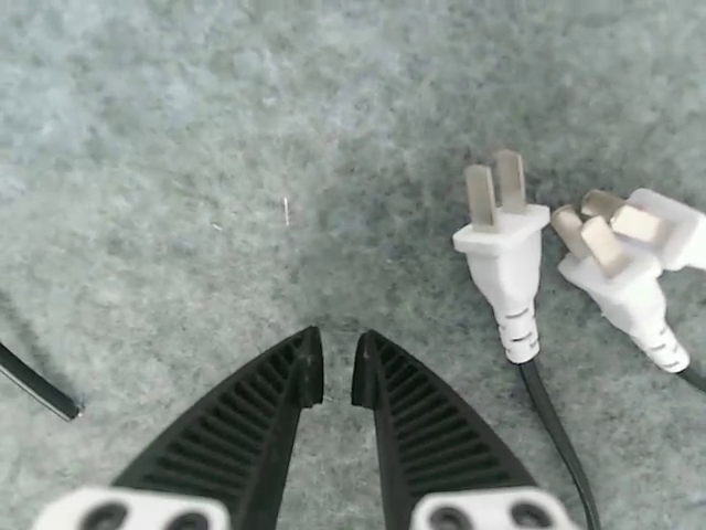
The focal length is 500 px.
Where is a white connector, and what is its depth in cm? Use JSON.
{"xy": [501, 242], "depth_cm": 11.3}
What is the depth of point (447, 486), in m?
0.081
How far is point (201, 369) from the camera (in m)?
0.133
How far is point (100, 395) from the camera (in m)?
0.133
